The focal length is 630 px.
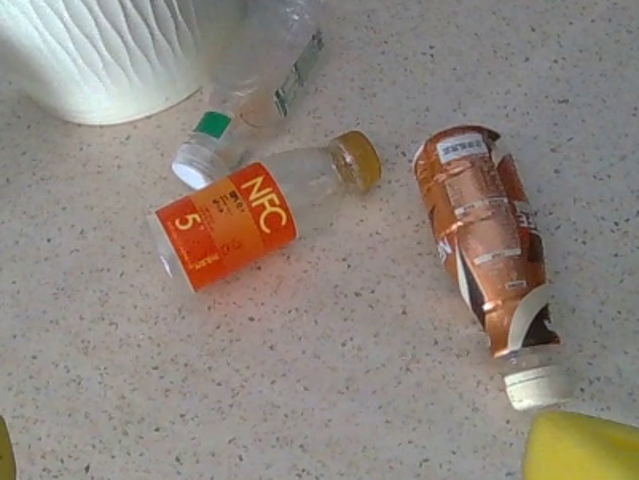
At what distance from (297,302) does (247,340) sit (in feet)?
0.133

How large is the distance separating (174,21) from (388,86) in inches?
6.68

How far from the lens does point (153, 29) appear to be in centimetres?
43.3

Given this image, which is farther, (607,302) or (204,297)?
(204,297)

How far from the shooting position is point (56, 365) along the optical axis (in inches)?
16.15

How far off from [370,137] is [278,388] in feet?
0.641

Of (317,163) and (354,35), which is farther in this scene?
(354,35)

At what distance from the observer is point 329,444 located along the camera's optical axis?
369 millimetres

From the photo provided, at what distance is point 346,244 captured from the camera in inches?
16.84

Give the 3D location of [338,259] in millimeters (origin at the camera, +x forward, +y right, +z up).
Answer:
(424, 12, -13)

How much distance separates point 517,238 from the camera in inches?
14.22

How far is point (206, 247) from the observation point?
37.6 centimetres

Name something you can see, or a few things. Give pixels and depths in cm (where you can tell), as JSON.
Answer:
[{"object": "clear crumpled bottle", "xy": [257, 80]}, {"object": "orange-labelled bottle", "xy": [228, 225], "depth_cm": 37.9}, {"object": "copper-labelled bottle", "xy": [485, 243], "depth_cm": 35.9}]

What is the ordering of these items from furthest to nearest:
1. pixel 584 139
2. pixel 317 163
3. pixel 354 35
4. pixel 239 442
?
pixel 354 35, pixel 584 139, pixel 317 163, pixel 239 442

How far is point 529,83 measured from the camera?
0.472m

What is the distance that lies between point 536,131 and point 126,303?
31.2 centimetres

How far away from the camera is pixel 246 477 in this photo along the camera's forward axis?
1.196ft

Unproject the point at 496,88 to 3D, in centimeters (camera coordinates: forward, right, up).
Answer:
(47.4, 13.1, 11.3)
